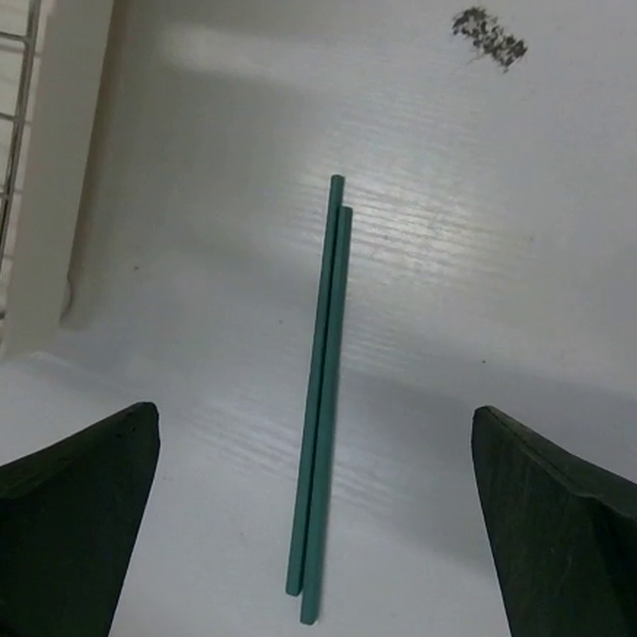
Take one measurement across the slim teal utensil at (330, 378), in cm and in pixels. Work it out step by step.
Actual size ~ 18.8 cm
Edges: (308, 624), (346, 208)
Size in pixels = sqrt((346 - 308)**2 + (624 - 208)**2) = 418 px
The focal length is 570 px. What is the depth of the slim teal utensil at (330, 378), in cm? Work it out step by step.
Depth = focal length * actual size / size in pixels = 570 * 18.8 / 418 = 25.6 cm
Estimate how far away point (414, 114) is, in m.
0.222
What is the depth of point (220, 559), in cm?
27.8
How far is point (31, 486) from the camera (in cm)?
9.0
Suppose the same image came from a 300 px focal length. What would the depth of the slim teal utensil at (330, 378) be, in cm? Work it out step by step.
Depth = focal length * actual size / size in pixels = 300 * 18.8 / 418 = 13.5 cm
